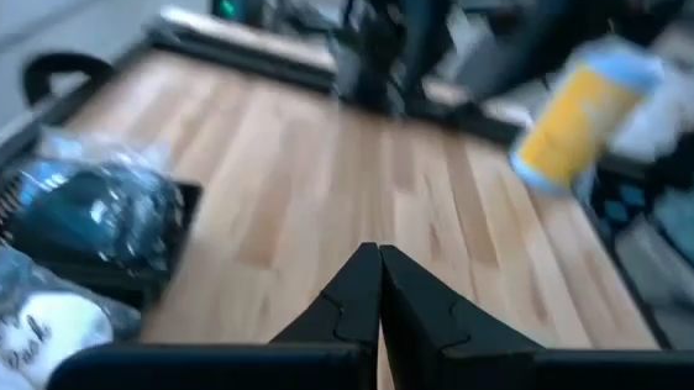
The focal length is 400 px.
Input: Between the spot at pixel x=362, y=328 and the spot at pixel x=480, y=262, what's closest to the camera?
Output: The spot at pixel x=362, y=328
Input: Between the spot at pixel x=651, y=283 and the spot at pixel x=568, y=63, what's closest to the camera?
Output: The spot at pixel x=568, y=63
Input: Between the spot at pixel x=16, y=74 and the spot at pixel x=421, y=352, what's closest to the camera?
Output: The spot at pixel x=421, y=352
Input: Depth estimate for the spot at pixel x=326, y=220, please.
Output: 47.5 centimeters
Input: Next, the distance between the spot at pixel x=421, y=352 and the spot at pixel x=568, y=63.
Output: 22.9 centimeters
